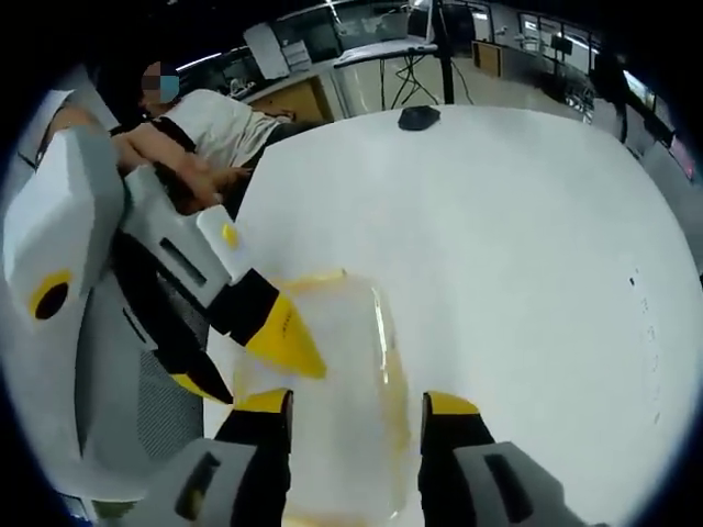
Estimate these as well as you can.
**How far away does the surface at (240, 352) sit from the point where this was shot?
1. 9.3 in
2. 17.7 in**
1. 9.3 in

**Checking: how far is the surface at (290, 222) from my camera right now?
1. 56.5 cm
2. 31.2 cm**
2. 31.2 cm

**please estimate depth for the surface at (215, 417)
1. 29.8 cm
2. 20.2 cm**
2. 20.2 cm

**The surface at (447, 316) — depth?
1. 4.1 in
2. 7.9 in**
2. 7.9 in

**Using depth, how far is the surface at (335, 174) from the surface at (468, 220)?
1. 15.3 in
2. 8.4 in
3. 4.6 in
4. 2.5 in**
2. 8.4 in

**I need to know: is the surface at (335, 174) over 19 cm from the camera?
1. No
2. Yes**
2. Yes

